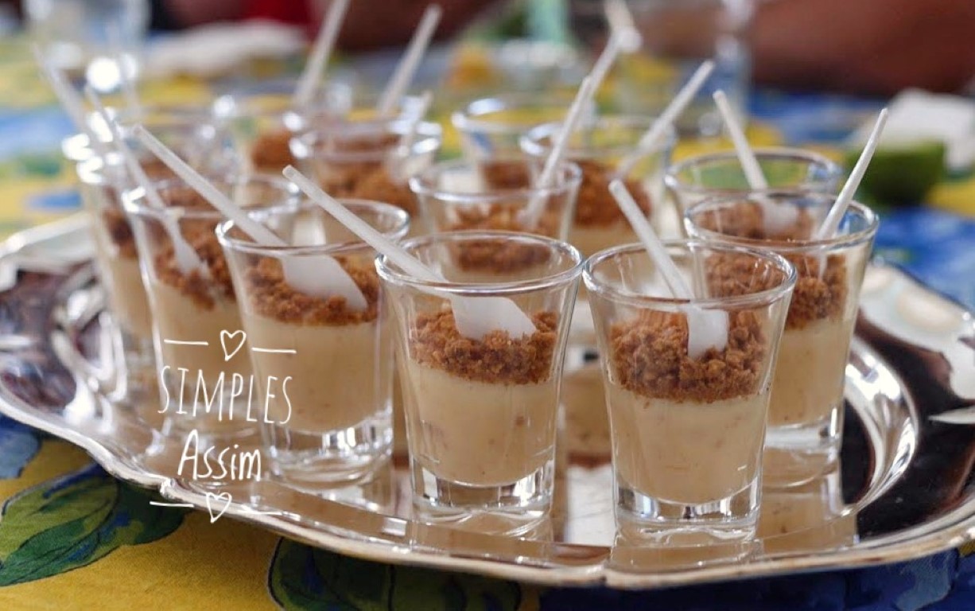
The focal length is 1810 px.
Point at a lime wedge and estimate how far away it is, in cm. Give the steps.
Location: (901, 172)
Opposite edges: (860, 184), (944, 160)
Size in pixels = √((944 - 860)² + (184 - 160)²) = 87 px
True size ≈ 3.3 cm
Depth = focal length × true size / size in pixels = 1810 × 3.3 / 87 = 68.7 cm
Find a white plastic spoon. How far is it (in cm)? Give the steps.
Location: (463, 306)
Opposite edges: (284, 173), (522, 336)
Size in pixels = √((522 - 284)² + (336 - 173)²) = 288 px
True size ≈ 6.7 cm
Depth = focal length × true size / size in pixels = 1810 × 6.7 / 288 = 42.1 cm
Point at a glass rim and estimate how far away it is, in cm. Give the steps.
Location: (699, 302)
Opposite edges: (582, 275), (797, 278)
Size in pixels = √((797 - 582)² + (278 - 275)²) = 215 px
True size ≈ 5.0 cm
Depth = focal length × true size / size in pixels = 1810 × 5.0 / 215 = 42.1 cm
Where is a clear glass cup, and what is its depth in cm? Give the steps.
Location: (482, 375)
Opposite edges: (482, 527), (484, 231)
Size in pixels = √((484 - 482)² + (527 - 231)²) = 296 px
True size ≈ 7.1 cm
Depth = focal length × true size / size in pixels = 1810 × 7.1 / 296 = 43.4 cm
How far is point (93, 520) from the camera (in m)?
0.44
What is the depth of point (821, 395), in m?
0.47
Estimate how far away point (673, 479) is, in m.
0.42
